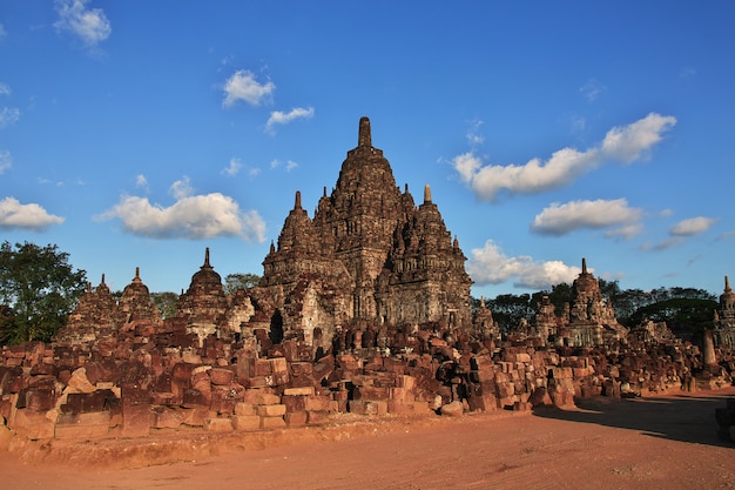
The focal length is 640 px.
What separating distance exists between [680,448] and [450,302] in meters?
31.6

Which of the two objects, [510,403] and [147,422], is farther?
[510,403]

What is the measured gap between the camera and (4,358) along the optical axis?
20000 millimetres

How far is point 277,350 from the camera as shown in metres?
14.9

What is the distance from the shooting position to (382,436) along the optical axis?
11070 mm

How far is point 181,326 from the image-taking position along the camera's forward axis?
20.2 metres

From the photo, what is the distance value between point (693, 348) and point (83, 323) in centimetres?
2792

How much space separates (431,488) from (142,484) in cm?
341

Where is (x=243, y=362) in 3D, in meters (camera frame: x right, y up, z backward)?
(-2.26, -2.14, -11.70)

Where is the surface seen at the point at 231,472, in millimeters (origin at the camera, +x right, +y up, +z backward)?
(-1732, -2910, -8180)

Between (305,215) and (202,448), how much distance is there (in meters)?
35.6

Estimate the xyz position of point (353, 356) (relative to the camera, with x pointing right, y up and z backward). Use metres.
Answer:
(-0.33, -2.69, -15.41)

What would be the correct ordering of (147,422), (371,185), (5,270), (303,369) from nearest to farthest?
(147,422) → (303,369) → (5,270) → (371,185)

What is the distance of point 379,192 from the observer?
47.7 metres

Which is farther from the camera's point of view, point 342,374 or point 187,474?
point 342,374

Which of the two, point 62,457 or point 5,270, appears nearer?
point 62,457

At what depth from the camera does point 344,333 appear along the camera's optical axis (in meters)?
21.2

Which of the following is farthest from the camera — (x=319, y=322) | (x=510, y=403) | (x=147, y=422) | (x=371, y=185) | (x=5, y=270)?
(x=371, y=185)

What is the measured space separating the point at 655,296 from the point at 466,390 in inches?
2407

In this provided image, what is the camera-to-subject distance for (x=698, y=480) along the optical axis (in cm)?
706

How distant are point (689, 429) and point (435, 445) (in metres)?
4.68

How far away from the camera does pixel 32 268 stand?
127 feet

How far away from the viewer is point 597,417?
13609 millimetres
